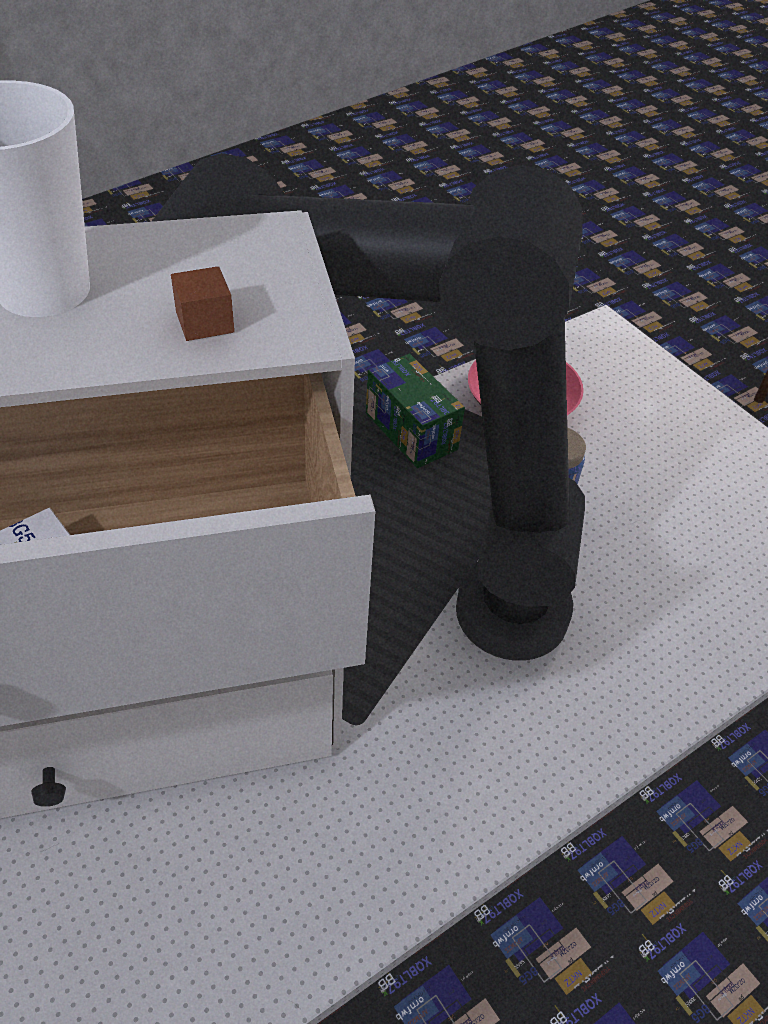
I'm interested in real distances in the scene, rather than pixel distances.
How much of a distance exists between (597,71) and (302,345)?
421.6 centimetres

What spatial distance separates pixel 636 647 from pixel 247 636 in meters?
0.598

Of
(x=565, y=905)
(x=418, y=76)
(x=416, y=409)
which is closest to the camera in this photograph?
(x=416, y=409)

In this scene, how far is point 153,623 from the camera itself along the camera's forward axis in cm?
50.4

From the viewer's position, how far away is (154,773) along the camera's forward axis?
837 millimetres

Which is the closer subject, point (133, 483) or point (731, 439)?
point (133, 483)

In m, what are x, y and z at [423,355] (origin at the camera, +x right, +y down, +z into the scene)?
(0.119, -0.473, 2.760)

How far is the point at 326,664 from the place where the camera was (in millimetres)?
577

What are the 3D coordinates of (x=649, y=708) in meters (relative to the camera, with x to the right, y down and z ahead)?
(0.278, 0.206, 0.957)

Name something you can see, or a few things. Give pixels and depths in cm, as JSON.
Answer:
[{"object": "block", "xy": [203, 303], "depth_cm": 52.5}]

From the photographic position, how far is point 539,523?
0.857 meters

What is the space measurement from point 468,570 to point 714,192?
9.920 ft

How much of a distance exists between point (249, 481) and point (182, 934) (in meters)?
0.409

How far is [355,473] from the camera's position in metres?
1.157

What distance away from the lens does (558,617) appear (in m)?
0.985

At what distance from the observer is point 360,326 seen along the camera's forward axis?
2.837 metres

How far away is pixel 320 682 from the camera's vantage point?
0.783 meters

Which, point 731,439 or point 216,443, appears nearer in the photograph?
point 216,443
